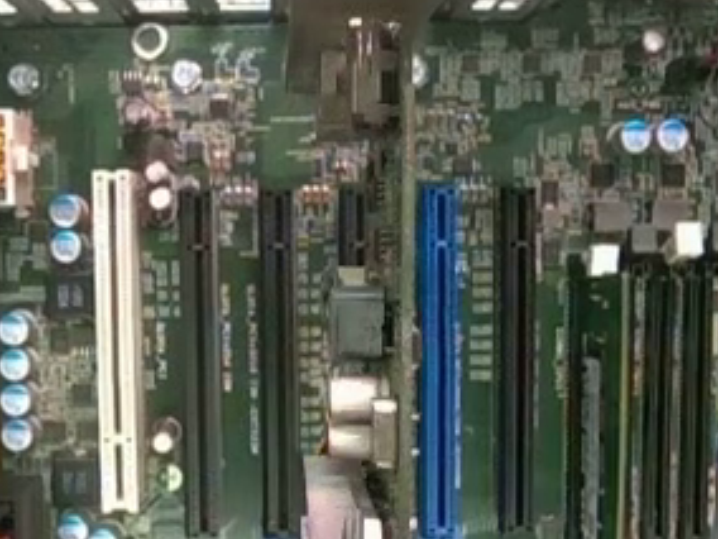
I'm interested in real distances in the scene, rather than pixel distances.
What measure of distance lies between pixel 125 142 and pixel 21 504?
0.10 metres

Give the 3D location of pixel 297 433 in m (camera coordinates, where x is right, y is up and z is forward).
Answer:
(-0.016, -0.043, 0.259)

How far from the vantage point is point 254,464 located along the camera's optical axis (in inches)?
10.27

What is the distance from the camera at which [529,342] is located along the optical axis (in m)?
0.26

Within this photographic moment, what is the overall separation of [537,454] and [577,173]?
0.07 meters

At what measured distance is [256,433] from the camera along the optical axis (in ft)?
0.86

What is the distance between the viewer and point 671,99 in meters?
0.27

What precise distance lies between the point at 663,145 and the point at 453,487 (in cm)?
10.2

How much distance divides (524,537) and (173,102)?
0.483 ft

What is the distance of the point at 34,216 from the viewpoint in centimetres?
25.4

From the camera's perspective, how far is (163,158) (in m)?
0.26

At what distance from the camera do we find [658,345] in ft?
0.87

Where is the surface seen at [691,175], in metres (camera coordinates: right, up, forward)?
(0.086, 0.024, 0.267)

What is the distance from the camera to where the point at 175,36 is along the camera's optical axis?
256 millimetres

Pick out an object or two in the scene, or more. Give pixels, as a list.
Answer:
- gpu [347, 459]
